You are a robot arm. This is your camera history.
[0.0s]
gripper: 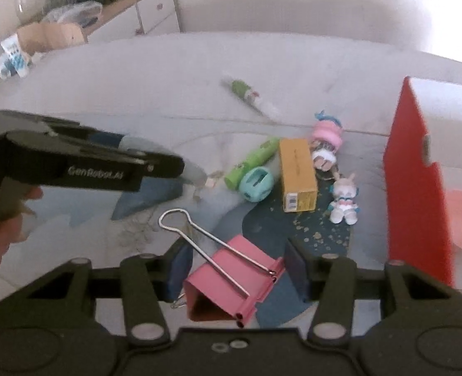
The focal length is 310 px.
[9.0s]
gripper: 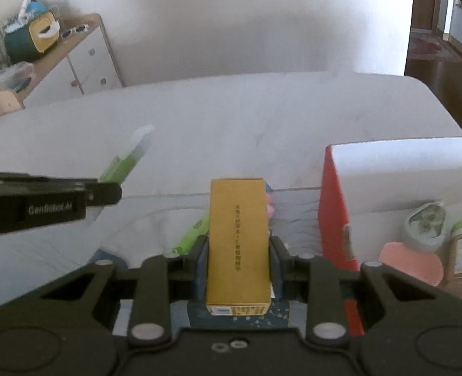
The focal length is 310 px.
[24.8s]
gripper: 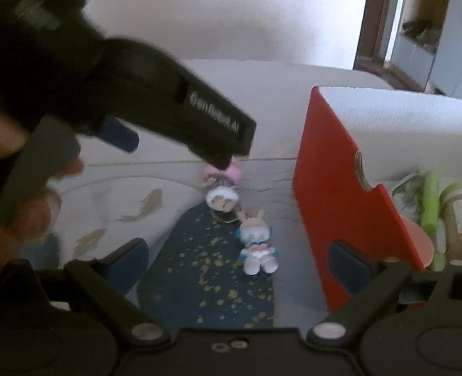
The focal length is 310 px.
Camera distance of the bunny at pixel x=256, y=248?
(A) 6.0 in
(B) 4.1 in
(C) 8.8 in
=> (C)
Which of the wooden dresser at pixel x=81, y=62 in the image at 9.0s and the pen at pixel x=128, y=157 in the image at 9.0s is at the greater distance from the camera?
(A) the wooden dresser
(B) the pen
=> (A)
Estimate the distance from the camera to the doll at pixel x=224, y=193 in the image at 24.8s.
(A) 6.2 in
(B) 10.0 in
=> (B)
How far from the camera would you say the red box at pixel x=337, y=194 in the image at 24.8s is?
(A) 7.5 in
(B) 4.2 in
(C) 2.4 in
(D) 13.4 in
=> (A)
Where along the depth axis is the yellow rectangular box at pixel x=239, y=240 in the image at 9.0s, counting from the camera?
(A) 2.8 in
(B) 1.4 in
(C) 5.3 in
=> (C)
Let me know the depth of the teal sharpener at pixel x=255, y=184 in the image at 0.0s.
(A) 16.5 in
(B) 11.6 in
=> (B)
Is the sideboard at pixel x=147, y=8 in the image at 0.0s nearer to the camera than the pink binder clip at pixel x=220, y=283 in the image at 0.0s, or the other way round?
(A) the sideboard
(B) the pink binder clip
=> (B)
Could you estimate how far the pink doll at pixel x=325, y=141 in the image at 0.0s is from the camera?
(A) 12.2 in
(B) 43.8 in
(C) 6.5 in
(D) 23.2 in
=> (A)
